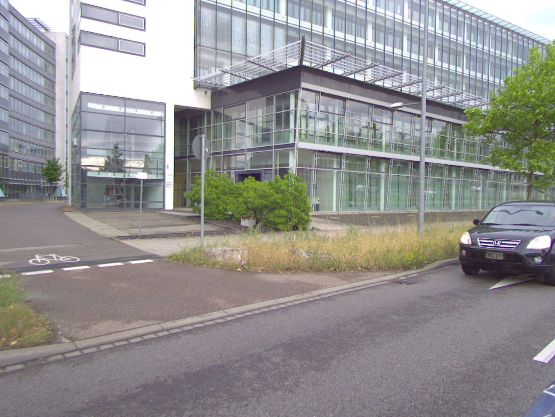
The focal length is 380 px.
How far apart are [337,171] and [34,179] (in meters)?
68.5

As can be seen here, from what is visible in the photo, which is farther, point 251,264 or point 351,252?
point 351,252

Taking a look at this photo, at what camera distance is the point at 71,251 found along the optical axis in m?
9.30

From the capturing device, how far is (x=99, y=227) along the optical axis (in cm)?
1496

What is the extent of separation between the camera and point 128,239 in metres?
11.7

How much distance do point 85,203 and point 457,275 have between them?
2314 cm

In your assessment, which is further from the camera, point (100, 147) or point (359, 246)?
point (100, 147)

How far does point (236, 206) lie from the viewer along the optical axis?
1835 centimetres

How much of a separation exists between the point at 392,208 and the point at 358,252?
2337cm

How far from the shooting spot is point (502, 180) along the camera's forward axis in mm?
40446

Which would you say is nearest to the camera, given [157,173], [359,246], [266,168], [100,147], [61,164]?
[359,246]

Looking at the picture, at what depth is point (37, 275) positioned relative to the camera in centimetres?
667

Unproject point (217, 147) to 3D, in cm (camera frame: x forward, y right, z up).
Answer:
(3295, -526, 516)

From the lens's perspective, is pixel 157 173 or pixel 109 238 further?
pixel 157 173

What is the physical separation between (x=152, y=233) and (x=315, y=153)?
13925 millimetres

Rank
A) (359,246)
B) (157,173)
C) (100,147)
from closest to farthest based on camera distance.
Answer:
(359,246) < (157,173) < (100,147)

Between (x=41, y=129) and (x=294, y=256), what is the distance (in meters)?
83.0

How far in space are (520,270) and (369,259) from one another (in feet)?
9.63

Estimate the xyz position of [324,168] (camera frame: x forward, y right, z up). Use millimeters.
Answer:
(25205, 3059, 2568)

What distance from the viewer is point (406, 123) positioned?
3146 cm

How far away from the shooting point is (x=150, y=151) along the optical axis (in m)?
26.6

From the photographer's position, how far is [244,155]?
29.5 m

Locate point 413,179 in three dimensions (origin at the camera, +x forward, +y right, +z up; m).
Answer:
(30.94, 10.73, 2.24)
